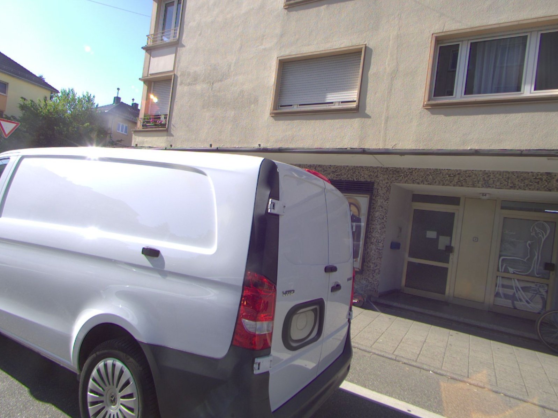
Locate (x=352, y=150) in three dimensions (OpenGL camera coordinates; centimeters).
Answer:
(165, 128, -792)

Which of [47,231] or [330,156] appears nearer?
[47,231]

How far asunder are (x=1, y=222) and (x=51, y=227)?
0.72 meters

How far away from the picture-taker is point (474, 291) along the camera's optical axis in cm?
771

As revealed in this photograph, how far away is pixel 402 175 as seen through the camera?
290 inches

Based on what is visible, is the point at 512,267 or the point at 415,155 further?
the point at 512,267

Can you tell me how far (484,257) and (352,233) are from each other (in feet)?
20.7

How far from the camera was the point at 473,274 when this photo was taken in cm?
774

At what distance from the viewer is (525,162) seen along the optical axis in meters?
5.82

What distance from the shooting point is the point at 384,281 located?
7.64m

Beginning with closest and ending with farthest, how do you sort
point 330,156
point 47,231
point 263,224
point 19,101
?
point 263,224
point 47,231
point 330,156
point 19,101

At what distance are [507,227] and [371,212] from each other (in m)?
2.89

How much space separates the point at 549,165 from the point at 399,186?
8.65ft

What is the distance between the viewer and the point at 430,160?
6.45m

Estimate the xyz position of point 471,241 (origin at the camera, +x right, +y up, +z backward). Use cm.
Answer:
(428, -69, -784)

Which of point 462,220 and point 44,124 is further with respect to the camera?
point 44,124

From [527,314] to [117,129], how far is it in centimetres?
4810

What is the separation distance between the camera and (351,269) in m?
2.69

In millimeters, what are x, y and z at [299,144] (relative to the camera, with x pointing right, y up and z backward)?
(485, 1531, -8589)

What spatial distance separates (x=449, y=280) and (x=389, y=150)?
10.5 feet

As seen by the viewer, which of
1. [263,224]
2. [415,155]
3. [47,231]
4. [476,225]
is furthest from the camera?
[476,225]

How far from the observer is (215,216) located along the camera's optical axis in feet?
6.25

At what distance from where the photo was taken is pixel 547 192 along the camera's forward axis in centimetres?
625
